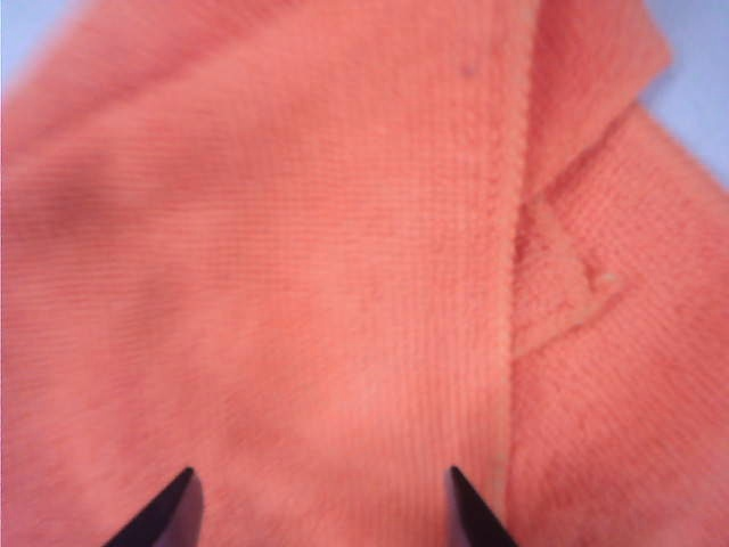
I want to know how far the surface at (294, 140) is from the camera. approx. 0.114 m
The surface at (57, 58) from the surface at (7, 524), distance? approx. 0.120 m
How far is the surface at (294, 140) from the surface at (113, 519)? approx. 0.109 m
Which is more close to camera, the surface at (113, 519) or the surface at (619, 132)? the surface at (619, 132)
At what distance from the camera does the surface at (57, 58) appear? approx. 0.118 m
